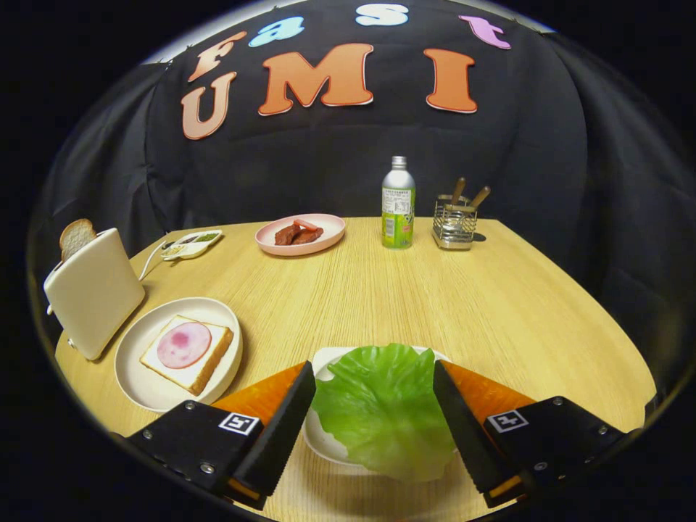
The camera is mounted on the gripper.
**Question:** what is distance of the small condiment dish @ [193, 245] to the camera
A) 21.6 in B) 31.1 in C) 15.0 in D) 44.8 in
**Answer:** A

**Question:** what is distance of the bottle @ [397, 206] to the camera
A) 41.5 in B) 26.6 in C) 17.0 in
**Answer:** C

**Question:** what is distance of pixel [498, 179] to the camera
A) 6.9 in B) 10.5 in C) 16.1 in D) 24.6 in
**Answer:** D

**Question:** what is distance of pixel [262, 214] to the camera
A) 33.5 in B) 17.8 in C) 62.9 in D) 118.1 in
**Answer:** A

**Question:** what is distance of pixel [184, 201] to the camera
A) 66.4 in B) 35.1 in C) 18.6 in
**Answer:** B

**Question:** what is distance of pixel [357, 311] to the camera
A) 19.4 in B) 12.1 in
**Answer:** B

